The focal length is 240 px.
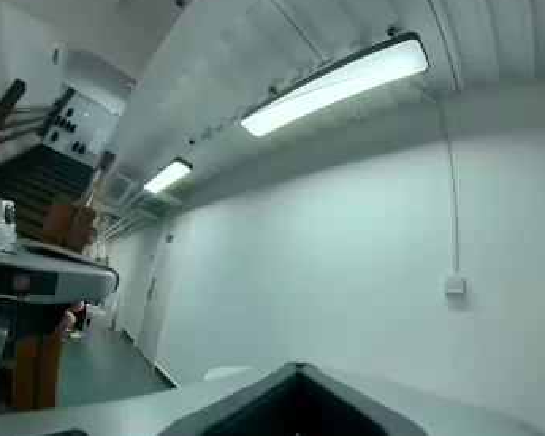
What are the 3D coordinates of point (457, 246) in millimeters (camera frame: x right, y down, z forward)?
(672, 85, 723)

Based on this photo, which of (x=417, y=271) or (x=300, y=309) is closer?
(x=417, y=271)

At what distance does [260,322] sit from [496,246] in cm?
115.7

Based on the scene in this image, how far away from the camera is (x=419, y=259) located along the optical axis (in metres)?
0.81

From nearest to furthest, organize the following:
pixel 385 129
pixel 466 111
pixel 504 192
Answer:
pixel 504 192
pixel 466 111
pixel 385 129

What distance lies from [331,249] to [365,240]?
0.17m

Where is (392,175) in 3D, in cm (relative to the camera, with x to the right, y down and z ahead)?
(54.7, -21.2, 103.3)

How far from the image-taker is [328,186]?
1.28 m

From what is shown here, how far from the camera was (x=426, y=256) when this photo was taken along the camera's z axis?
791mm

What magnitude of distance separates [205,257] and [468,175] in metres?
1.77

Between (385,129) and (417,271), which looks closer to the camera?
(417,271)

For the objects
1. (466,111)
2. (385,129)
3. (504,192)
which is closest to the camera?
(504,192)

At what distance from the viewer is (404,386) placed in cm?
64.5

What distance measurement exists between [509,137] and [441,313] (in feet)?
2.49

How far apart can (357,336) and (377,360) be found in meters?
0.13

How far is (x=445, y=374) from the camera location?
0.57m

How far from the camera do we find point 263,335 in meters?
1.19

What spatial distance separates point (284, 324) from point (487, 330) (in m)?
0.89

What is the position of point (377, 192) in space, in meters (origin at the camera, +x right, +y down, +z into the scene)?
(0.485, -0.128, 1.052)

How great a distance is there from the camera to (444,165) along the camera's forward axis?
2.848 ft

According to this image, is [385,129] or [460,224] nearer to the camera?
[460,224]

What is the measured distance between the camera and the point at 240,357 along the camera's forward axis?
4.071ft

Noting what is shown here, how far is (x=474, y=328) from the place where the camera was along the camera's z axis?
571mm
